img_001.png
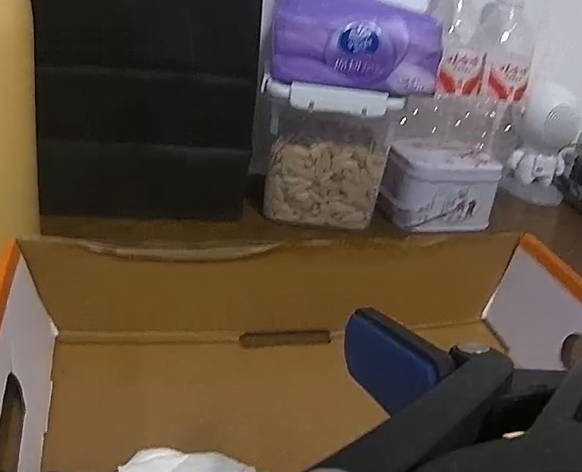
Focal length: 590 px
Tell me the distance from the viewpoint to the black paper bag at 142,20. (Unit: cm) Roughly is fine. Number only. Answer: 42
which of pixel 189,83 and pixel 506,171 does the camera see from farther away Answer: pixel 506,171
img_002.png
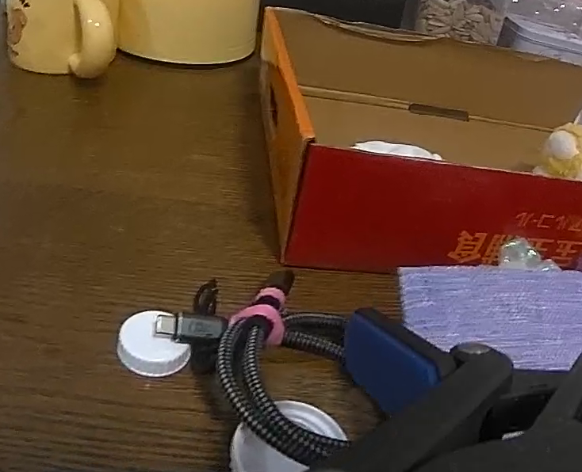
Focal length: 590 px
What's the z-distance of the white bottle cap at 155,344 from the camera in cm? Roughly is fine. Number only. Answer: 23
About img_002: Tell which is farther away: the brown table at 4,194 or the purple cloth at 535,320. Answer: brown table
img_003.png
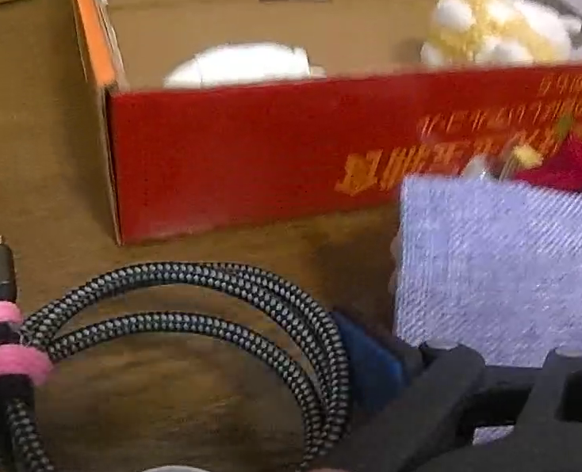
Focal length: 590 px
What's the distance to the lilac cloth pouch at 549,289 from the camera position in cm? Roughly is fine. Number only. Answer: 17
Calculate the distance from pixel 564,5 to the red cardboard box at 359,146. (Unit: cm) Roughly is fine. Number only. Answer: 25
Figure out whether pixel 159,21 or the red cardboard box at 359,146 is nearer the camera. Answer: red cardboard box at 359,146
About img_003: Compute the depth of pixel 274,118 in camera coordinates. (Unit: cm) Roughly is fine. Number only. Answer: 20
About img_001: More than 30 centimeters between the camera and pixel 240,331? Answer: Yep
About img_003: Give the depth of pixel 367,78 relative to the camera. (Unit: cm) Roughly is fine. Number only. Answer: 20
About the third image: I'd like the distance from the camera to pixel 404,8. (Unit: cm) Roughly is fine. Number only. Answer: 43
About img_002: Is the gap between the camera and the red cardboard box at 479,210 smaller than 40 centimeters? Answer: Yep
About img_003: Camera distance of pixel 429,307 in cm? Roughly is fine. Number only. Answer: 16
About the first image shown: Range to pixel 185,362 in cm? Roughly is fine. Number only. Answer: 33
